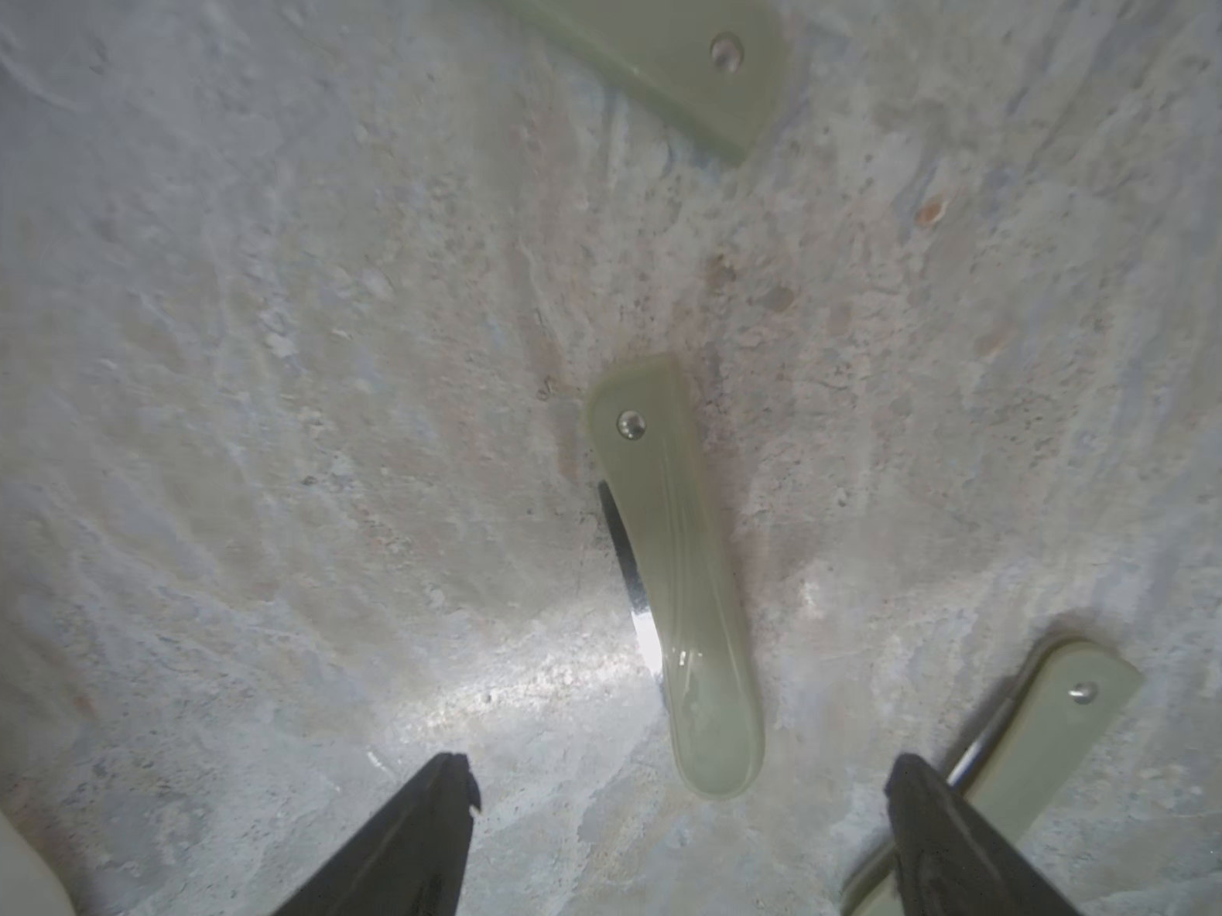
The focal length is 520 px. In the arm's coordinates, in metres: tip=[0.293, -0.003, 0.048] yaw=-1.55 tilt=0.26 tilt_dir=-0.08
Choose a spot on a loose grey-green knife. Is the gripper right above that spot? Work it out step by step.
Loose grey-green knife: pixel (676, 582)
Where the gripper would land: (675, 683)
Offset right in the picture ≈ 0.000 m
Offset up in the picture ≈ 0.023 m
Picture right, in the arm's axes = (cos(yaw), sin(yaw)) = (cos(-1.55), sin(-1.55)) = (0.021, -1.000)
Picture up, in the arm's axes = (-sin(yaw), cos(yaw)) = (1.000, 0.021)
Move = offset right × picture right + offset up × picture up = 0.000 × (0.021, -1.000) + 0.023 × (1.000, 0.021) = (0.023, 0.000) m
Goal = tip + move = (0.293, -0.003) + (0.023, 0.000) = (0.316, -0.003) m
Distance to move = √(0.023² + 0.000²) = 0.023 m
Lined up (within 0.02 m)? 0.023 ≥ 0.02, so no
